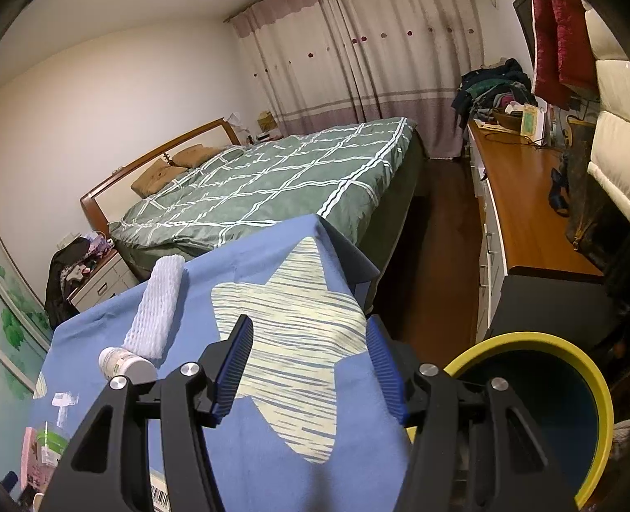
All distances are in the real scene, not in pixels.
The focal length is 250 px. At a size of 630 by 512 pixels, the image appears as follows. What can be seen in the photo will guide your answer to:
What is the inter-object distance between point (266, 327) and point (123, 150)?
253.9 centimetres

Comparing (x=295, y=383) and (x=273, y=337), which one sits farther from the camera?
(x=273, y=337)

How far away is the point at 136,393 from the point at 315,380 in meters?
0.140

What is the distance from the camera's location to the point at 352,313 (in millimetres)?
223

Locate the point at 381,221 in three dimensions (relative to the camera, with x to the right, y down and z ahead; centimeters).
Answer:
(25.7, -13.3, 94.8)

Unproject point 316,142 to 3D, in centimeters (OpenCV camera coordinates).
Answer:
(1.5, -80.6, 167.4)

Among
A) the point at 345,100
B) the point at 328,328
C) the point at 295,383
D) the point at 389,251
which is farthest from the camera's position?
the point at 345,100

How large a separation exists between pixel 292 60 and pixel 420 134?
1734 mm

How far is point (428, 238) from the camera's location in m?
1.486

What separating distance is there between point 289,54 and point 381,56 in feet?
3.659

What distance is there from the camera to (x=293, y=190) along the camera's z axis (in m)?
0.983

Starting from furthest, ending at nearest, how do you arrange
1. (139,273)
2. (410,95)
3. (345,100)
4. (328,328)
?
(345,100) → (410,95) → (139,273) → (328,328)

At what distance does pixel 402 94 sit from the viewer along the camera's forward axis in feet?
6.974

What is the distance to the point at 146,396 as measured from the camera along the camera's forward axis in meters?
0.061

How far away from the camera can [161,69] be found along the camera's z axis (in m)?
1.786

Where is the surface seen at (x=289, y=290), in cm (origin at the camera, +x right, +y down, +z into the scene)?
(-2.7, 3.6, 26.2)

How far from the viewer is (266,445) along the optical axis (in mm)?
142

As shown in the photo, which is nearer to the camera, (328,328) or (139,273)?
(328,328)

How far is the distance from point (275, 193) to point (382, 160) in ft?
1.601

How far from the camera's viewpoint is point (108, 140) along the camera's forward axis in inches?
61.51

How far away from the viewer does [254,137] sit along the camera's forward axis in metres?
3.077

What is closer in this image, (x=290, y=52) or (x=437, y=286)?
(x=437, y=286)

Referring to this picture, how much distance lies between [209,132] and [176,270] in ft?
9.070
